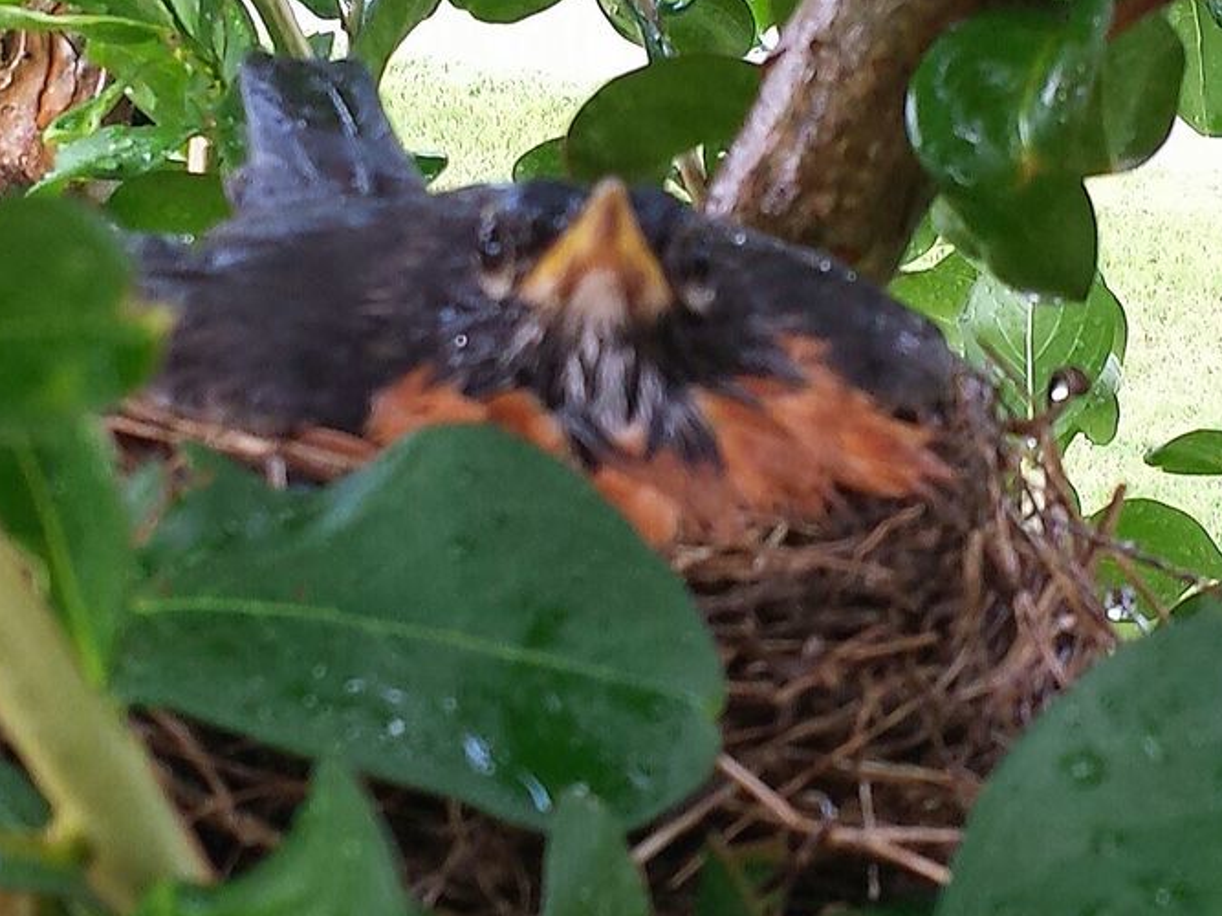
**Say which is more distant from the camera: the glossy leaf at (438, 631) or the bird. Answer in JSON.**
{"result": "bird"}

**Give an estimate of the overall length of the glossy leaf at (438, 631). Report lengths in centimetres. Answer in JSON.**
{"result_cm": 6.1}

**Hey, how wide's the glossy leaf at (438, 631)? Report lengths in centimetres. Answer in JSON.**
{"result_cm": 3.8}

